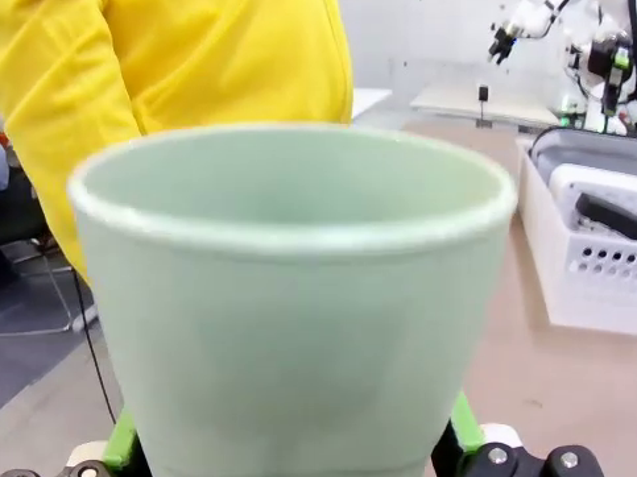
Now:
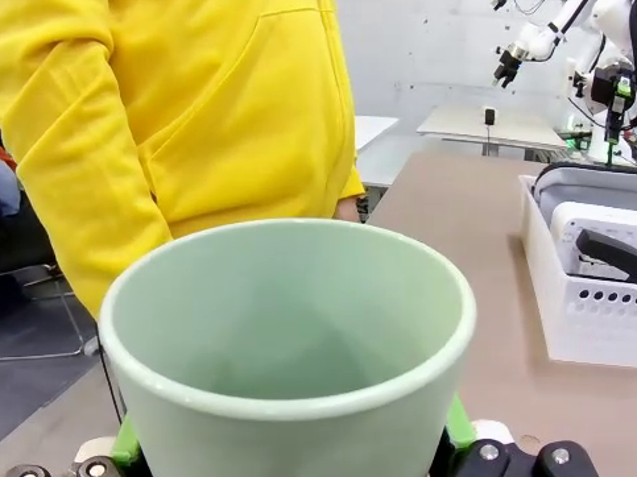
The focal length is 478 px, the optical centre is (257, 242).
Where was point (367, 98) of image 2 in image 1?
[362, 72]
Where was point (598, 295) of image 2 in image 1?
[601, 254]
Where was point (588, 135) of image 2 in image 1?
[583, 115]
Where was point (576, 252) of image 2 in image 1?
[576, 215]
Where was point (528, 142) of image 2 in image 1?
[522, 119]
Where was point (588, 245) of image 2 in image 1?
[588, 208]
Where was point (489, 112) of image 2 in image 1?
[483, 89]
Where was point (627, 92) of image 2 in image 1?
[624, 64]
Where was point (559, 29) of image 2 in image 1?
[556, 7]
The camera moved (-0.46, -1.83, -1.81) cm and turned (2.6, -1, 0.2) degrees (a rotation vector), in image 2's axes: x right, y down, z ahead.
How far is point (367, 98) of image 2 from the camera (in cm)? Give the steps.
In image 1: (362, 72)
Lens distortion: too large to triangulate
Depth by eye ≈ 306.0 cm
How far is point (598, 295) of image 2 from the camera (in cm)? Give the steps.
In image 1: (601, 254)
Lens distortion: too large to triangulate
Depth by eye ≈ 27.2 cm
